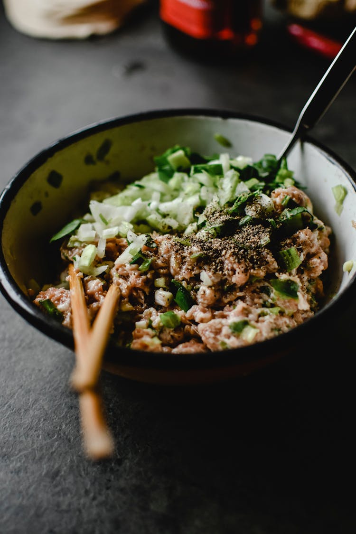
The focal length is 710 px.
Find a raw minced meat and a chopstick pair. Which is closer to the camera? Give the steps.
Raw minced meat: pixel (201, 255), depth: about 33.2 cm
Chopstick pair: pixel (91, 364), depth: about 27.4 cm
Depths: 27.4 < 33.2
Closer: chopstick pair
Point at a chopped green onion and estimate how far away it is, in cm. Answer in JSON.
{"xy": [67, 229], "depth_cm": 37.4}
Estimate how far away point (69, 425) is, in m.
0.340
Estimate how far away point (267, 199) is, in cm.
35.1
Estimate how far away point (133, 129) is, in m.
0.407
